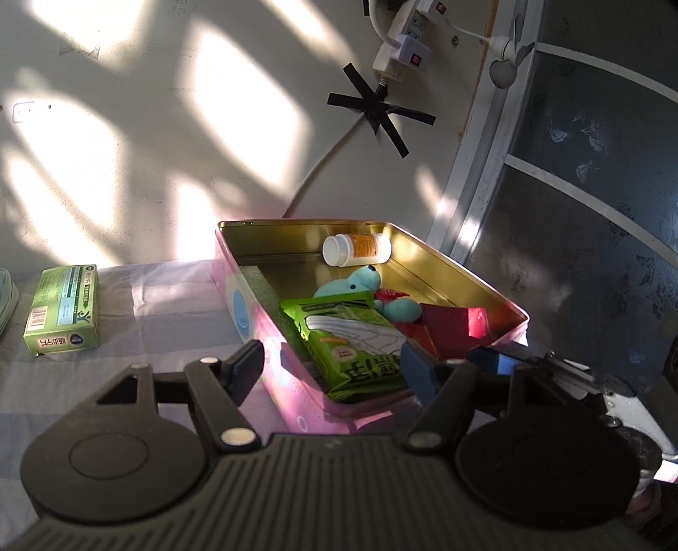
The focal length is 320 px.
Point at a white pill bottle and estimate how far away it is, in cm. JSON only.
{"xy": [356, 250], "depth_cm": 48.2}
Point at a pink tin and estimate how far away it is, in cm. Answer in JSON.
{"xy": [254, 313], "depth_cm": 26.4}
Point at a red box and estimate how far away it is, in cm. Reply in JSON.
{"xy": [458, 324], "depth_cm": 33.9}
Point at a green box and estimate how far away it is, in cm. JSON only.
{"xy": [63, 309], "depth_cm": 22.9}
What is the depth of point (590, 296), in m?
0.447
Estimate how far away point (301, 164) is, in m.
0.451
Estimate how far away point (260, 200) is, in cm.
44.9
